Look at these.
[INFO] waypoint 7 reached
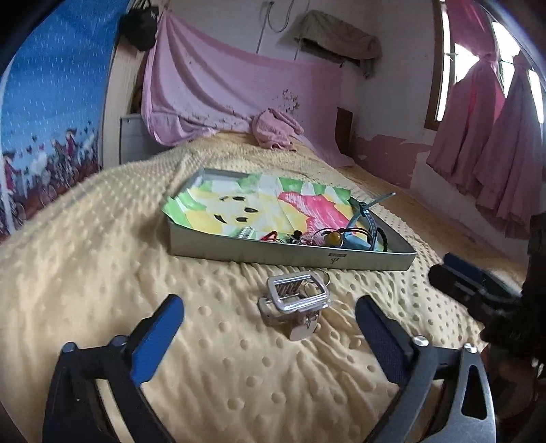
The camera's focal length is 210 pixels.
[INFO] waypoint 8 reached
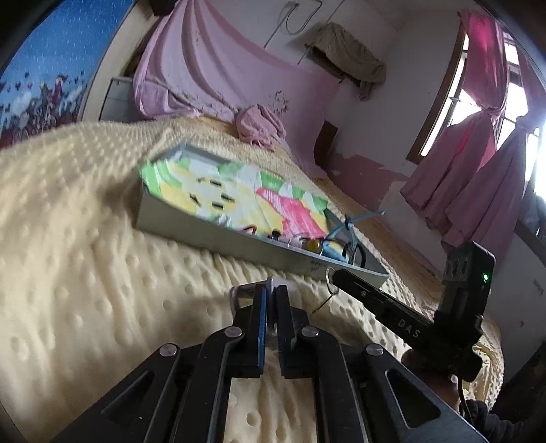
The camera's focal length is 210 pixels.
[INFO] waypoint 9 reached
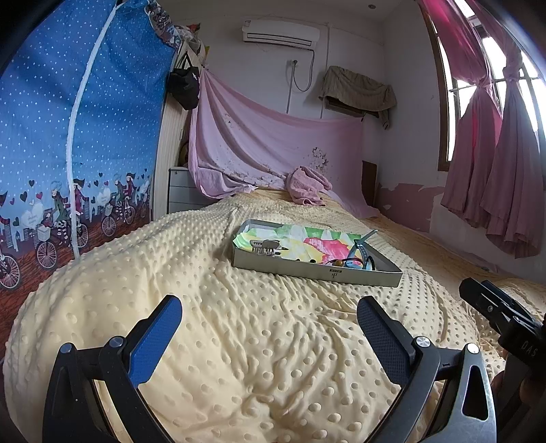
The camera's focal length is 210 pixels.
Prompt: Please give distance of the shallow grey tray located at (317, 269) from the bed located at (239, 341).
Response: 19.8 centimetres.

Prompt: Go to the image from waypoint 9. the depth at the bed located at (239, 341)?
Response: 20.9 centimetres.

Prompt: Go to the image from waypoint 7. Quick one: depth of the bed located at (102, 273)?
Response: 13.8 centimetres.

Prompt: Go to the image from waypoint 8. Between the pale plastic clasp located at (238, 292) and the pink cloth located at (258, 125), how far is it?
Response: 128.4 centimetres.

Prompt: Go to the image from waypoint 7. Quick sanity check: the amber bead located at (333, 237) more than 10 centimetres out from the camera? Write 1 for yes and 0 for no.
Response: 1

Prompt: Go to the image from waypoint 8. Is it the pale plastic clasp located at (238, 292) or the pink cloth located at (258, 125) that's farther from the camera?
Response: The pink cloth.

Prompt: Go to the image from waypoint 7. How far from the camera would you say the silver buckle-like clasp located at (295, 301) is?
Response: 16.5 centimetres.

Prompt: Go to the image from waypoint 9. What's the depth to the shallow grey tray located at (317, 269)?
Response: 35.8 centimetres.

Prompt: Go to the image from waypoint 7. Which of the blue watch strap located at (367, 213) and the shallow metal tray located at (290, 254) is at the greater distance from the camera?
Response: The blue watch strap.

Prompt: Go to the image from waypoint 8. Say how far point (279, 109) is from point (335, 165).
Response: 72.7 centimetres.

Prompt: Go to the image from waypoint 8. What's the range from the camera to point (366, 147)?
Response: 152.1 centimetres.

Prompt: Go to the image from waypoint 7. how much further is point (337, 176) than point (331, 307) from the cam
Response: 60.9 centimetres.

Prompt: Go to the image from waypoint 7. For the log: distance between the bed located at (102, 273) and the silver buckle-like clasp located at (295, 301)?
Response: 16.9 centimetres.

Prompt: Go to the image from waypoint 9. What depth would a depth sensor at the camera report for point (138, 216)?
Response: 99.9 centimetres.

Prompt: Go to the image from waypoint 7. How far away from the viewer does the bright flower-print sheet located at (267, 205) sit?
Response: 37.2 centimetres.

